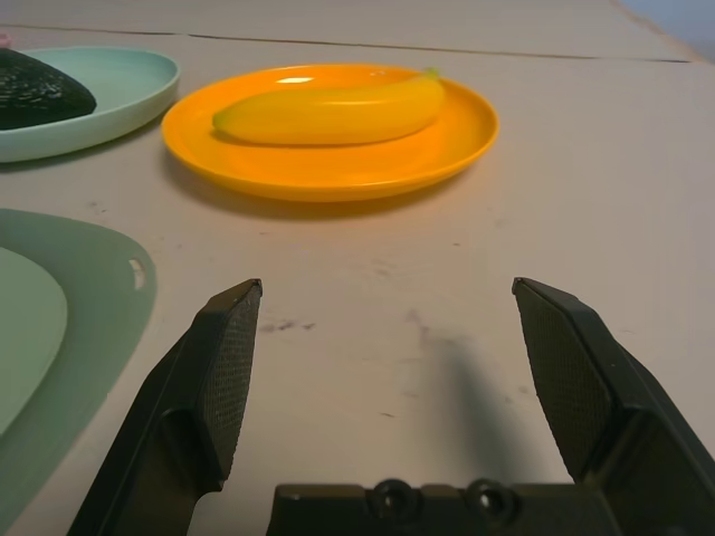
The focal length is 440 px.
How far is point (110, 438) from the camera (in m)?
0.123
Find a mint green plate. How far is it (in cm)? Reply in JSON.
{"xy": [132, 84], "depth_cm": 34.6}
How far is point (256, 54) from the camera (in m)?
0.463
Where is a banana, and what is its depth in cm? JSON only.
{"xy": [369, 114], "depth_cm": 25.3}
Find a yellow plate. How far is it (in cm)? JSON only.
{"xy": [406, 164], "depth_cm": 24.7}
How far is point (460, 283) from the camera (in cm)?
17.4
